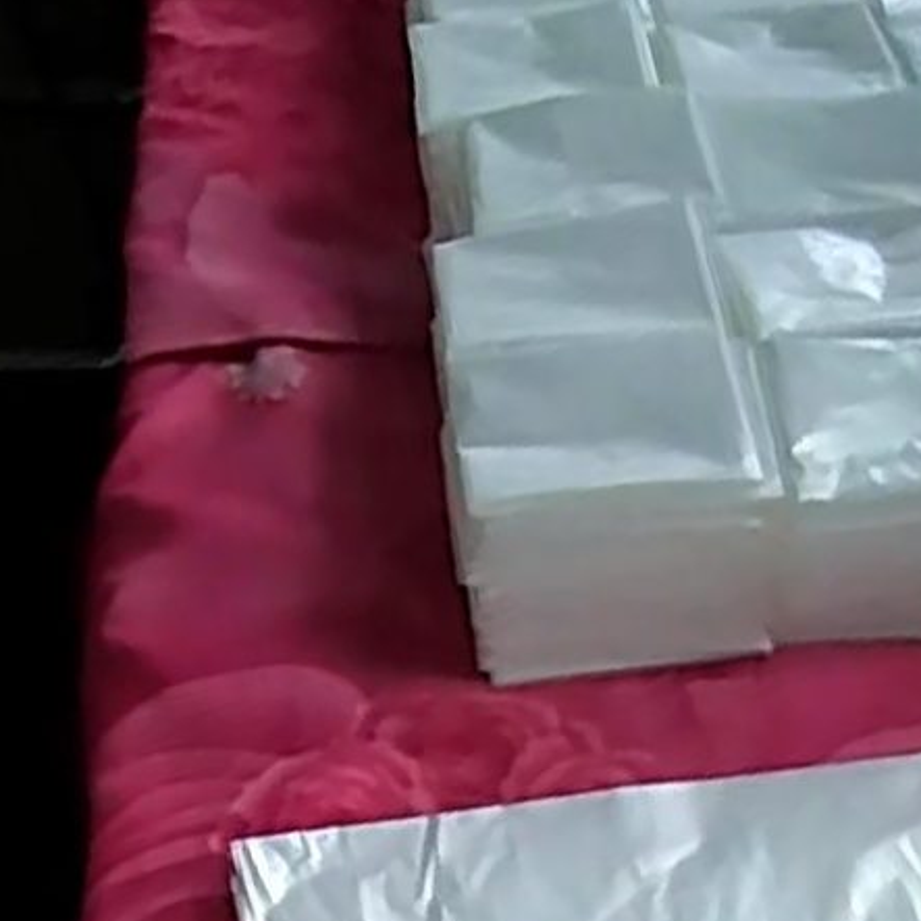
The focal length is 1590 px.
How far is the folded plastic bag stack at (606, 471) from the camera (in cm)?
50.2
